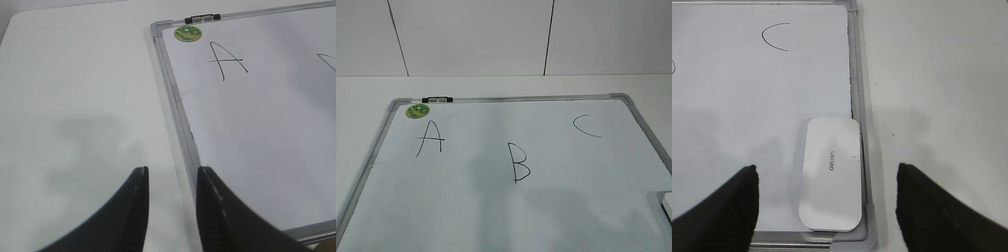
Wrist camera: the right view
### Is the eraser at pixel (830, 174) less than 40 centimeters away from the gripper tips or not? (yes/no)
yes

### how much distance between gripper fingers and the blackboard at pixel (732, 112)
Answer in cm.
28.0 centimeters from the fingertips.

